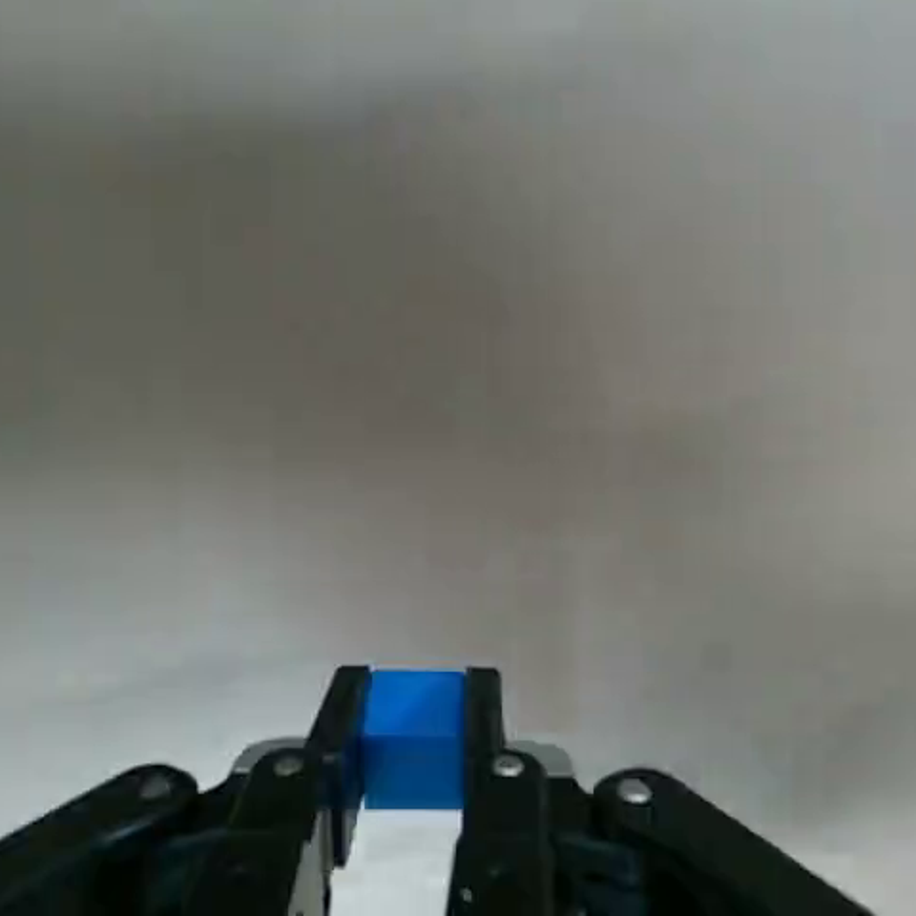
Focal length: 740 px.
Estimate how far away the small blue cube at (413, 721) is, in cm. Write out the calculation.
True size ~ 2.5 cm
Edges: (413, 670), (413, 808)
Size in pixels = 808 - 670 = 138 px
Distance from the camera = focal length * true size / size in pixels = 740 * 2.5 / 138 = 13.4 cm
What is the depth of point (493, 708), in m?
0.130
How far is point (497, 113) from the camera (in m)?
0.159
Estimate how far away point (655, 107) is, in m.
0.162
